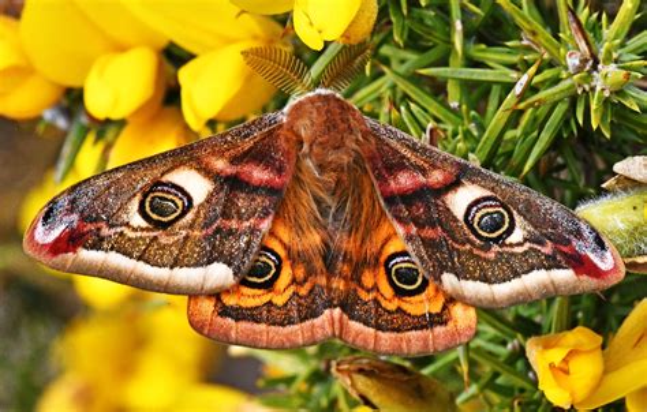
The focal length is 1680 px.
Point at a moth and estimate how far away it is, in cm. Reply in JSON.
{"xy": [324, 233], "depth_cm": 16.5}
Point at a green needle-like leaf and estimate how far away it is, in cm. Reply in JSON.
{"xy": [472, 74], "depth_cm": 16.7}
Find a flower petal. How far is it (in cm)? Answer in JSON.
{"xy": [220, 86], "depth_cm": 17.2}
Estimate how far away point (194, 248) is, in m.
0.163
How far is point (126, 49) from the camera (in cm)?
18.5
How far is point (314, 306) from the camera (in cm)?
16.3
